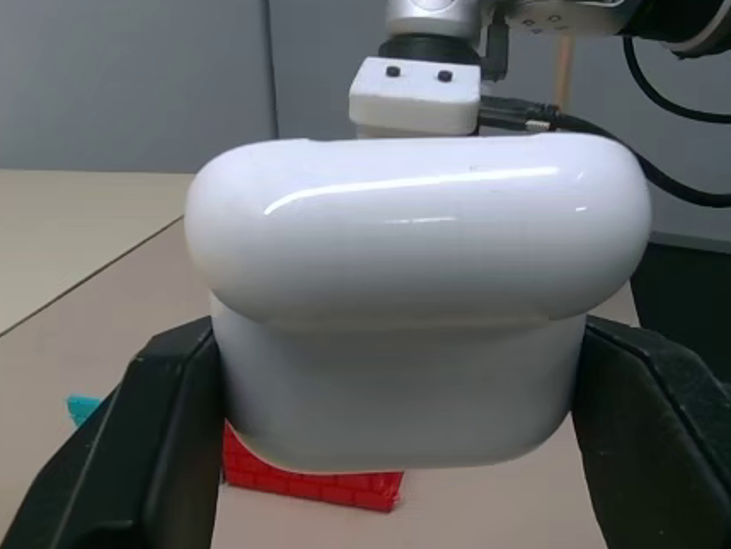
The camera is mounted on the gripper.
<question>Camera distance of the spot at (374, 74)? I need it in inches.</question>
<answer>9.6 inches</answer>
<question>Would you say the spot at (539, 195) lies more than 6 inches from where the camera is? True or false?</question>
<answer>False</answer>
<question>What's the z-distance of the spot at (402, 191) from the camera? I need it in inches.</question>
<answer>2.8 inches</answer>
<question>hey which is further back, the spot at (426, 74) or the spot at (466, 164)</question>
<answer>The spot at (426, 74)</answer>
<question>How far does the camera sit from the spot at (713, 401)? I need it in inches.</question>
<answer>2.8 inches</answer>
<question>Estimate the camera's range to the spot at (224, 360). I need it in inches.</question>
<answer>3.5 inches</answer>
